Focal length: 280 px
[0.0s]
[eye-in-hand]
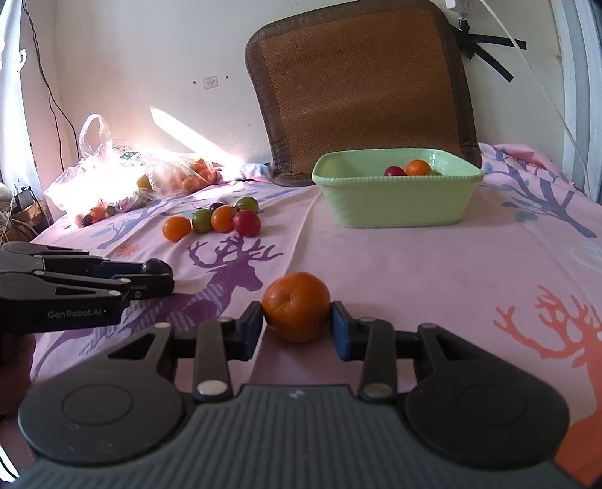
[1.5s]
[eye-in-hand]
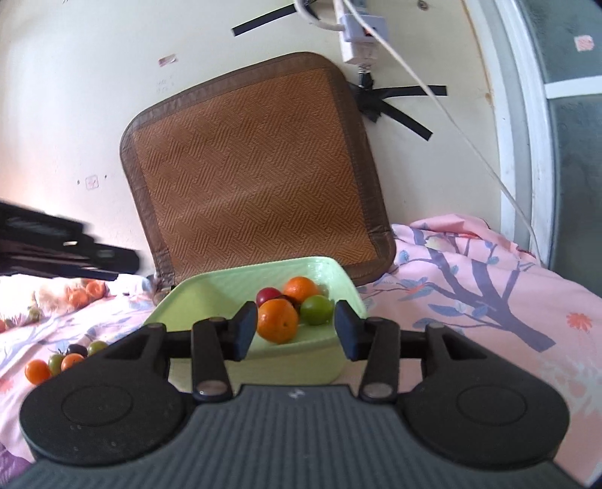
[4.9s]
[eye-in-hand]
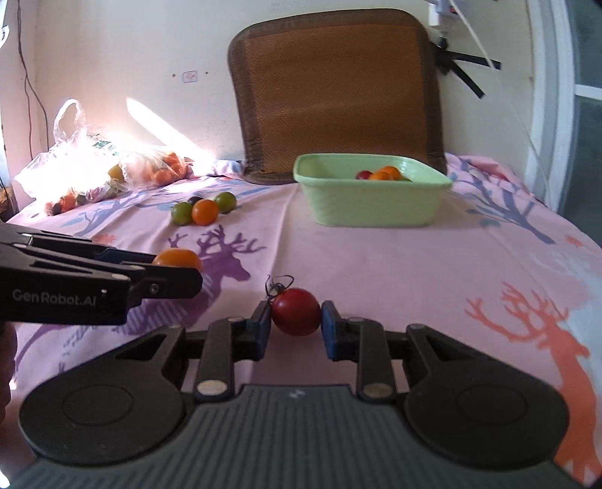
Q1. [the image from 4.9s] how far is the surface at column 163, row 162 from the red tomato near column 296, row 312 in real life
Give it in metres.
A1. 0.503

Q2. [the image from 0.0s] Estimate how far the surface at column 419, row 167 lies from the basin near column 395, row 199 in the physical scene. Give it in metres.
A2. 0.132

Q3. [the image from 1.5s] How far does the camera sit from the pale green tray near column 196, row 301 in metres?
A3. 0.296

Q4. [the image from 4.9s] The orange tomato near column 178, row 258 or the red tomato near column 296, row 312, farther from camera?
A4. orange tomato

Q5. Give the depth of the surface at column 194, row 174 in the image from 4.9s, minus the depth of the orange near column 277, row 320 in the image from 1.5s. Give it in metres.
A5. 0.322

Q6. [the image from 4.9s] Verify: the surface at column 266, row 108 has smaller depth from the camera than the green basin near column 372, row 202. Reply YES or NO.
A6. NO

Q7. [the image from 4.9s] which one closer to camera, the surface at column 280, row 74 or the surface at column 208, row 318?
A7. surface at column 208, row 318

